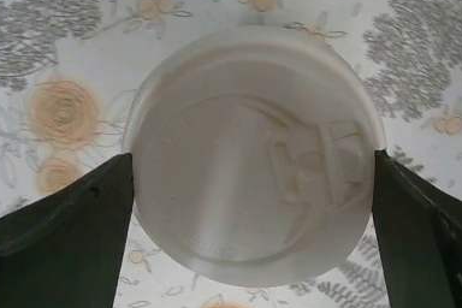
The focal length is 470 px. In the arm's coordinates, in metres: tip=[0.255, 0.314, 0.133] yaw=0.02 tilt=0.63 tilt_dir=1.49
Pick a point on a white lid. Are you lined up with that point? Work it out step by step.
White lid: pixel (223, 136)
Where the gripper would land if lowered straight down: (253, 164)
Gap right in the image ≈ -0.009 m
Gap up in the image ≈ 0.009 m
Image right, in the arm's axes = (cos(yaw), sin(yaw)) = (cos(0.02), sin(0.02)) = (1.000, 0.020)
Image up, in the arm's axes = (-sin(yaw), cos(yaw)) = (-0.020, 1.000)
Move = gap right * image right + gap up * image up = -0.009 * (1.000, 0.020) + 0.009 * (-0.020, 1.000) = (-0.009, 0.009) m
New position = tip + move = (0.255, 0.314) + (-0.009, 0.009) = (0.246, 0.323) m
Length of the move = sqrt((-0.009)^2 + 0.009^2) = 0.013 m
Lined up (within 0.02 m)? 0.013 < 0.02, so yes
